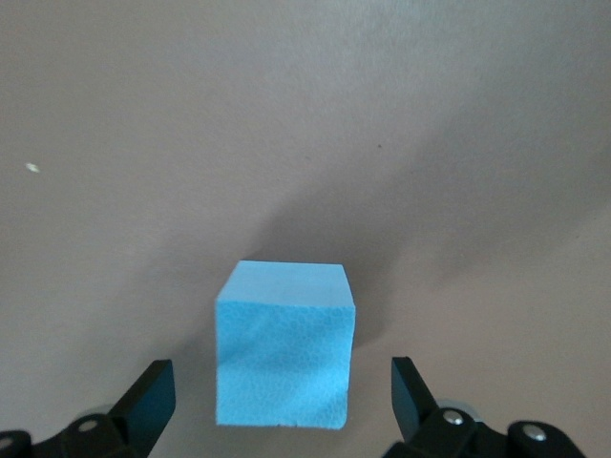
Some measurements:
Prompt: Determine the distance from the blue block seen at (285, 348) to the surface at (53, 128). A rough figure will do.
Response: Roughly 16 centimeters.

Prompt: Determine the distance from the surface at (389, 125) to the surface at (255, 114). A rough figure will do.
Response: Roughly 7 centimeters.

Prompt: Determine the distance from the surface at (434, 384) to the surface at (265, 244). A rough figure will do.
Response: Roughly 13 centimeters.

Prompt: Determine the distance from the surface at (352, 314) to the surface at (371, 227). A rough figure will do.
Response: Roughly 7 centimeters.

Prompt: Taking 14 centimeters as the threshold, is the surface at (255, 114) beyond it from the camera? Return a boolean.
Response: True

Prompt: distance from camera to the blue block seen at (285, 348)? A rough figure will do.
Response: Roughly 14 centimeters.

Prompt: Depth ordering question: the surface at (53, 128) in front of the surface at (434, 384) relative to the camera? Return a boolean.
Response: True

